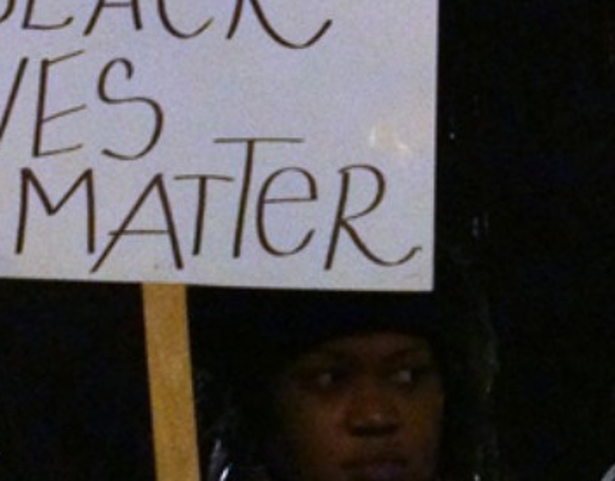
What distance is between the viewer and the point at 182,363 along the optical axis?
185 inches

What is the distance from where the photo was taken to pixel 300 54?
15.9ft

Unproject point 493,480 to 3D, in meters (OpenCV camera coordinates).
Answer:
(0.19, 0.25, 4.70)

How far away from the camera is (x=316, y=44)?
487 cm

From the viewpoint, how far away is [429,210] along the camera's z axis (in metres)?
4.81

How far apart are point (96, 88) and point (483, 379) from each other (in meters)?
0.52

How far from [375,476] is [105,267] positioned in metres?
0.50

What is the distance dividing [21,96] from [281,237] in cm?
31

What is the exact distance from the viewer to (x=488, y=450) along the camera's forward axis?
4.72 m

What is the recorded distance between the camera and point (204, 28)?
4876 millimetres

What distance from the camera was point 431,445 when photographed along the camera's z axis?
14.7 feet

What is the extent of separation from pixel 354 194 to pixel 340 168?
36 millimetres

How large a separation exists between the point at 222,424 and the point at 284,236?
23 centimetres

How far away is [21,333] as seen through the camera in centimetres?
763

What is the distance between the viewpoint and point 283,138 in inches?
189

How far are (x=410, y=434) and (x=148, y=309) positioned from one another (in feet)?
1.40

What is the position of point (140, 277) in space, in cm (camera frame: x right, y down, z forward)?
(-18, 4, 474)

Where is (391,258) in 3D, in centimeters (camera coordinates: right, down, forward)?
(9, 2, 477)
